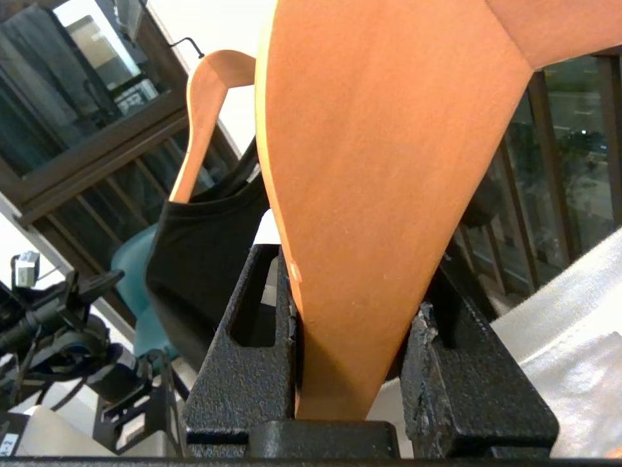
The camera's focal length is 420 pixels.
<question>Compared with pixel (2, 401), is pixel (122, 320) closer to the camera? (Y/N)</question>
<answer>N</answer>
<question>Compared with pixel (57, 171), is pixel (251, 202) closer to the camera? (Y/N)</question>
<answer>Y</answer>
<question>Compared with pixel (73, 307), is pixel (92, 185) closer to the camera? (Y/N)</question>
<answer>N</answer>
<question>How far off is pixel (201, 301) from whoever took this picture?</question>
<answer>21.8 inches</answer>
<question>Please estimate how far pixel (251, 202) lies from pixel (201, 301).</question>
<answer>5.9 inches</answer>
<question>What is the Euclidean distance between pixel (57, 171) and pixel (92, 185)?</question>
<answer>4.7 inches</answer>
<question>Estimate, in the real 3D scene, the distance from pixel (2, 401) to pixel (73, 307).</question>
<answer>6.6 inches</answer>
